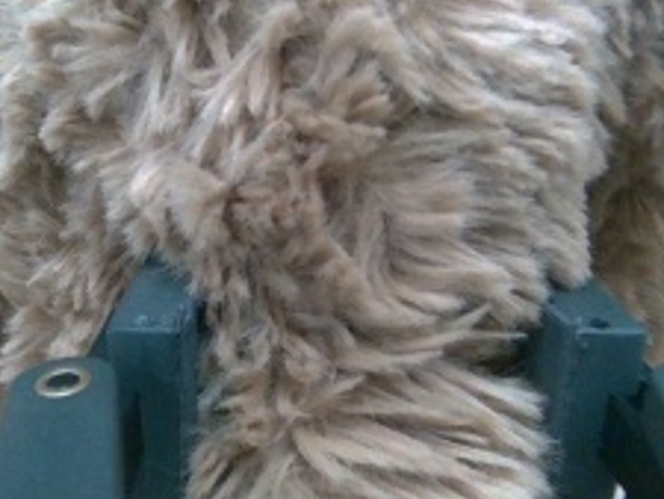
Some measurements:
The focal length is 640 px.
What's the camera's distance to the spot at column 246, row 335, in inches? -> 3.1 inches
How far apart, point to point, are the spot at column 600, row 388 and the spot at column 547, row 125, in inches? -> 1.2 inches
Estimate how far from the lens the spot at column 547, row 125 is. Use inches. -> 3.1 inches
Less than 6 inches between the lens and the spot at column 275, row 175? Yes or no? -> Yes
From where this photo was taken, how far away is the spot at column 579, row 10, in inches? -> 3.1 inches
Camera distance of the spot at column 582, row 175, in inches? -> 3.2 inches
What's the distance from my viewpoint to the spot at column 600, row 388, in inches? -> 3.0 inches
